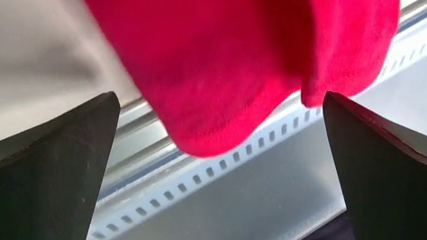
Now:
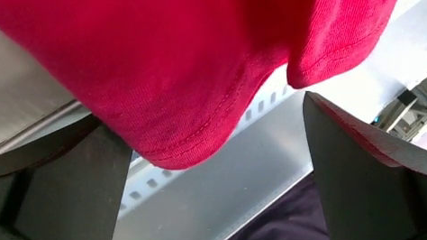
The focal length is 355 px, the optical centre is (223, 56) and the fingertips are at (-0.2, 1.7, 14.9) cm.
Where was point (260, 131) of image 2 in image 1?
[288, 156]
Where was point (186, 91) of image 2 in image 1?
[214, 94]
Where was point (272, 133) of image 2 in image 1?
[301, 160]
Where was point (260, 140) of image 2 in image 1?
[289, 164]
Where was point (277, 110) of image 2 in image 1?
[302, 136]
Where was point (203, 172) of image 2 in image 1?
[228, 189]
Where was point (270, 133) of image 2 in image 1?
[299, 159]
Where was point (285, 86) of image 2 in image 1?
[306, 111]
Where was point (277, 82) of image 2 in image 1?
[298, 107]
